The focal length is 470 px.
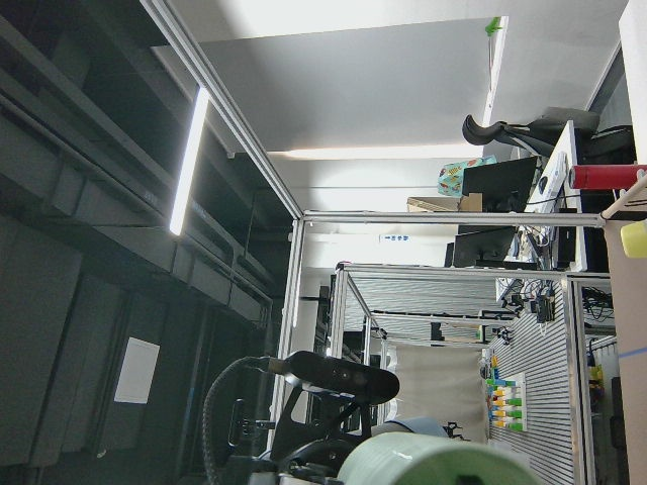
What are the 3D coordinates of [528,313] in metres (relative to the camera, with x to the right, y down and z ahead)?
(1.033, 0.369, 2.356)

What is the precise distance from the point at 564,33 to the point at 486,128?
3.256 ft

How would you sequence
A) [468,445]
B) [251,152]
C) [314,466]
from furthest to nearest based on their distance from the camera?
[251,152] > [314,466] > [468,445]

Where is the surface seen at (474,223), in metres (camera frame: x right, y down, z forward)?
(0.450, -0.051, 1.393)

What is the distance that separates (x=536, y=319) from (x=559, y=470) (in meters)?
0.661

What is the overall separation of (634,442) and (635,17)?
1187 millimetres

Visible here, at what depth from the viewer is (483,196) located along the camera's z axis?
2.171 meters

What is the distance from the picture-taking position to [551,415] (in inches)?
74.85

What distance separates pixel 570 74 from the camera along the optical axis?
319.4 centimetres

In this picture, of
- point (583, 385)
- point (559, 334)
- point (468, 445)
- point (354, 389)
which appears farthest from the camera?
point (559, 334)

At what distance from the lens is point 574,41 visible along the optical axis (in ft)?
9.675

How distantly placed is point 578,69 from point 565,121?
44.68 inches

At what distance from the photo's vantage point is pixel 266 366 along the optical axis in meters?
0.385

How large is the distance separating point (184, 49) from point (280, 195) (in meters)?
0.557

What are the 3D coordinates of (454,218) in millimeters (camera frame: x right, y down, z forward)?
(395, -67, 1410)

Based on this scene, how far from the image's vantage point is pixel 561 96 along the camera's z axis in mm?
3400

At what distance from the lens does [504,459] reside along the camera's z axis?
0.818 feet

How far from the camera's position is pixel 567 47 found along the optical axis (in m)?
2.996

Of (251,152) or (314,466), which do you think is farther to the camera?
(251,152)

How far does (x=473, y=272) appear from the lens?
6.574ft

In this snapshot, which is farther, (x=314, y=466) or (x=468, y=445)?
(x=314, y=466)

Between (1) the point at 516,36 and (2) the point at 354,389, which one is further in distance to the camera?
(1) the point at 516,36

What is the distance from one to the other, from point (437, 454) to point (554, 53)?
344.0cm
